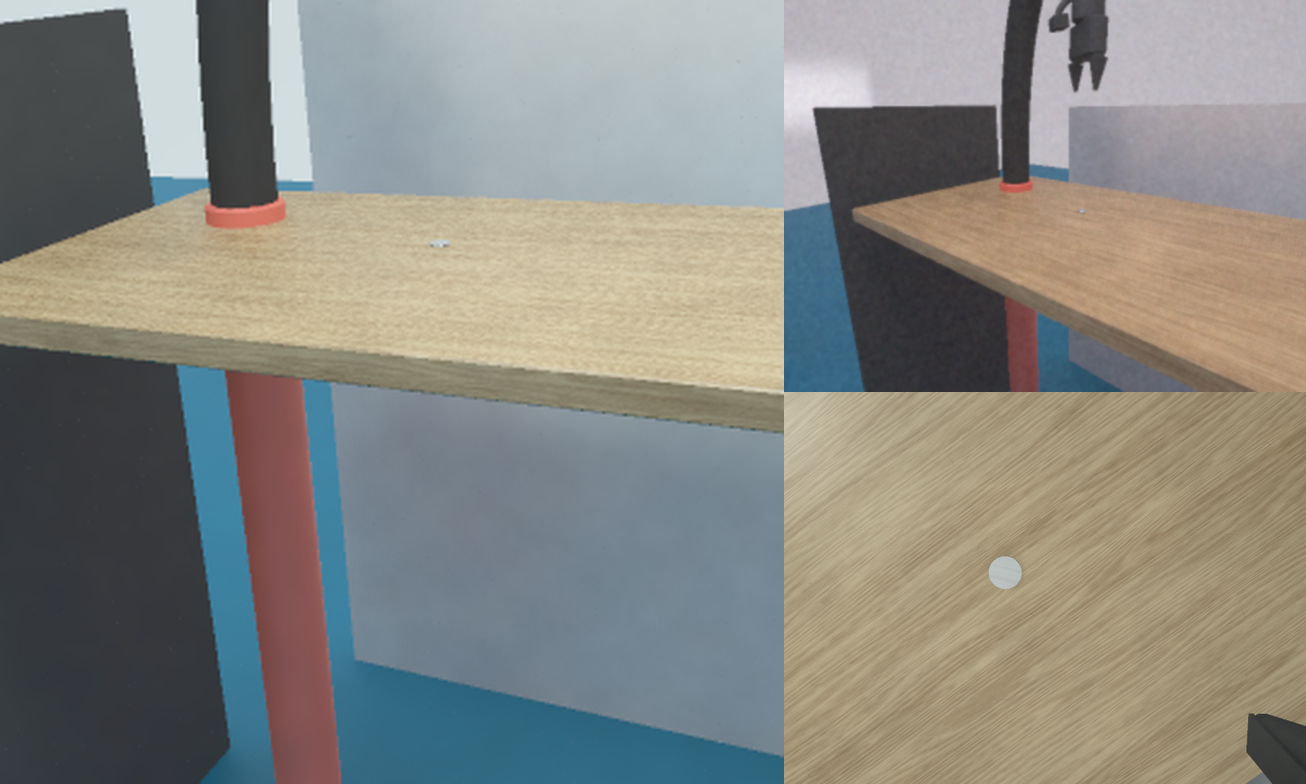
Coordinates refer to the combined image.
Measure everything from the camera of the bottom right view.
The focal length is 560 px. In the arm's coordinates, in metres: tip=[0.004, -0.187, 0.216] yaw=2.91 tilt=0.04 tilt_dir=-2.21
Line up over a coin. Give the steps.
Coin: at (1005, 573)
Where the gripper would land: (1005, 577)
Gap right in the picture ≈ 0.000 m
Gap up in the picture ≈ 0.003 m
Picture right, in the arm's axes = (cos(yaw), sin(yaw)) = (cos(2.91), sin(2.91)) = (-0.973, 0.230)
Picture up, in the arm's axes = (-sin(yaw), cos(yaw)) = (-0.230, -0.973)
Move = gap right · picture right + gap up · picture up = 0.000 · (-0.973, 0.230) + 0.003 · (-0.230, -0.973) = (-0.001, -0.003) m
Goal = tip + move = (0.004, -0.187) + (-0.001, -0.003) = (0.003, -0.190) m
Distance to move = √((-0.001)² + (-0.003)²) = 0.003 m
Lined up to begin with (within 0.02 m)? 0.003 < 0.02, so yes
